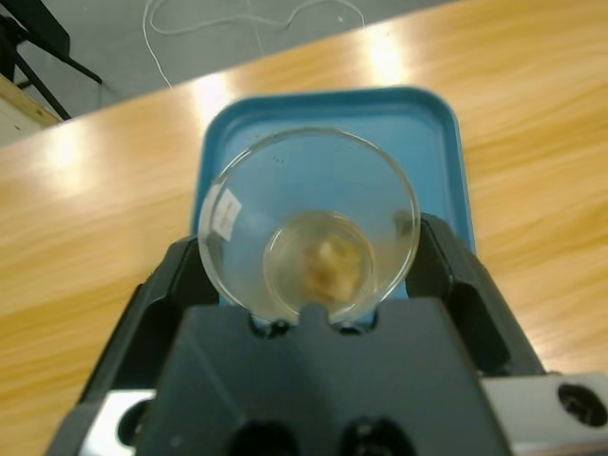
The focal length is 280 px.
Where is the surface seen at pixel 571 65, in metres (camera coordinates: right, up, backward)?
(0.192, 0.133, -0.199)

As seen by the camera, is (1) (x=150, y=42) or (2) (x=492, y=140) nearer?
(2) (x=492, y=140)

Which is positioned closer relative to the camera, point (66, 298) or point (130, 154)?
point (66, 298)

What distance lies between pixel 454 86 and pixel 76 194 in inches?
11.87

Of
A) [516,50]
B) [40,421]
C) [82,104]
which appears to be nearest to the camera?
[40,421]

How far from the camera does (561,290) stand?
0.521ft

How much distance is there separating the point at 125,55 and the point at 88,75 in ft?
0.626

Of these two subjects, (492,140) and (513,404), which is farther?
(492,140)

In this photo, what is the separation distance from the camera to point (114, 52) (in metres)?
1.314

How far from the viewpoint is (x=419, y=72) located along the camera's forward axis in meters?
0.214

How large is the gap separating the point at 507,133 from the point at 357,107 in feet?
0.340

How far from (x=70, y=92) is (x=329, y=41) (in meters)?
1.625

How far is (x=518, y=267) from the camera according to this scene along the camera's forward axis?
0.165 m

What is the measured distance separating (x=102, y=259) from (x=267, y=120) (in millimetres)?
158

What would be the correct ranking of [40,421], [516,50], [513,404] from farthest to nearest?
[516,50]
[40,421]
[513,404]

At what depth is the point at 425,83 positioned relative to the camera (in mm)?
210

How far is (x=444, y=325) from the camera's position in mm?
55

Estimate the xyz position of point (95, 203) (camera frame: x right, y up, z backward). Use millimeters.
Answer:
(-166, 33, -217)

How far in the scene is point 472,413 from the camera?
42mm

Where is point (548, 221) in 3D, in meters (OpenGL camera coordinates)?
(0.145, 0.015, -0.170)

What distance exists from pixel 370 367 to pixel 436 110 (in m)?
0.197

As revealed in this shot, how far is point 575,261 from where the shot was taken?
162 mm

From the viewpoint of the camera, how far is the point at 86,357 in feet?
0.599
